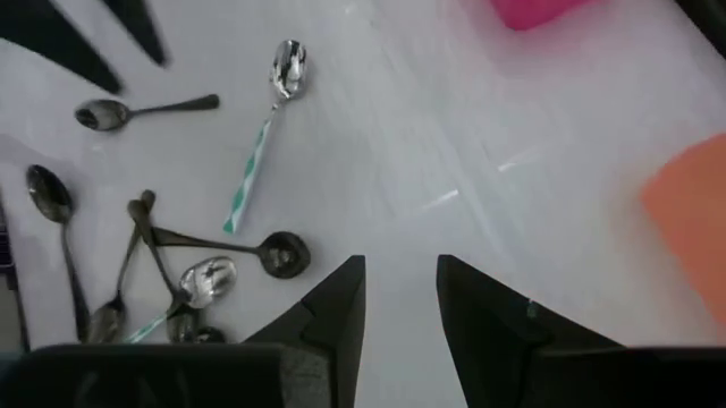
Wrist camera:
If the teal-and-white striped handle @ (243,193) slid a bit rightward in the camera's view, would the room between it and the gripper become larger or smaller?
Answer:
smaller
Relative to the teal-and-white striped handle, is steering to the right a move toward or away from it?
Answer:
away from
